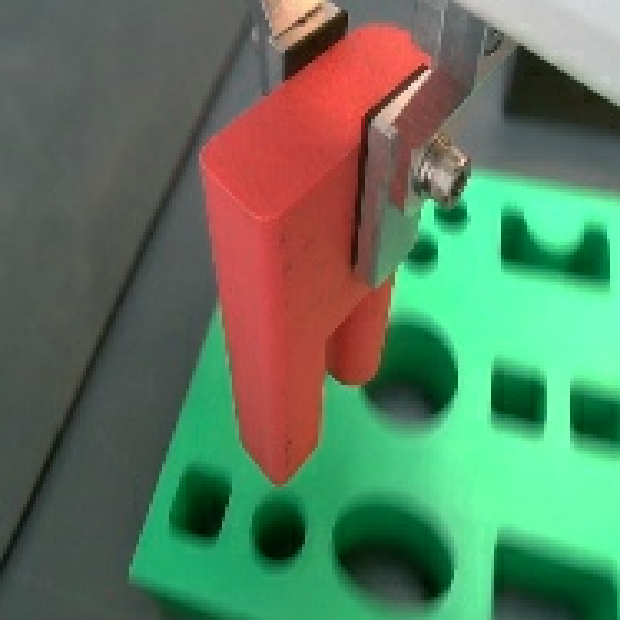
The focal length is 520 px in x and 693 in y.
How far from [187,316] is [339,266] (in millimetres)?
248

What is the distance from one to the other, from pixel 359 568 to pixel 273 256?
0.204 meters

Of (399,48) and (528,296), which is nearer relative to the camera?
(399,48)

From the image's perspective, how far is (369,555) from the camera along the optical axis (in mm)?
281

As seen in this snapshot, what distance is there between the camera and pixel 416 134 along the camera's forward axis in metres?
0.111

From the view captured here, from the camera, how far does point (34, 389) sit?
315 mm

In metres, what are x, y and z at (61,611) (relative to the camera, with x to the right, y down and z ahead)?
(-0.136, 0.124, 0.280)

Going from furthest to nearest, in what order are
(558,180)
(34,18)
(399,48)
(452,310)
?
(558,180) > (34,18) > (452,310) > (399,48)

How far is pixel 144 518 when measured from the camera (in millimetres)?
301

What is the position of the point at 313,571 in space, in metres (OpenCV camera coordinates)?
(0.002, 0.089, 0.234)

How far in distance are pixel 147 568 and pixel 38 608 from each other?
3.62 inches

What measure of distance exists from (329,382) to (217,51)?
307 millimetres

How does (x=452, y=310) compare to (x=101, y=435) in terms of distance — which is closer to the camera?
(x=452, y=310)

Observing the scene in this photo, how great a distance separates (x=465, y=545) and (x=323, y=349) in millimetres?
129

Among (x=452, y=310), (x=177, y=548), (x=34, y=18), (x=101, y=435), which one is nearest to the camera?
(x=177, y=548)

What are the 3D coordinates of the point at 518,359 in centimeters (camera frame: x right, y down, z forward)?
(11.1, 2.0, 27.5)

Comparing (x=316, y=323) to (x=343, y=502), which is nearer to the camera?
(x=316, y=323)

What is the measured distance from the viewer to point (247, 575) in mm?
235

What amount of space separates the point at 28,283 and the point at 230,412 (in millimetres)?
154

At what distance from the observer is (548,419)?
259 mm

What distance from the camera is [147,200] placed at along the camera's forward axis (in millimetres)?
395

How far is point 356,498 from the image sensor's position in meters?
0.248

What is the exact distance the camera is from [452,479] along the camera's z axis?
0.249 metres
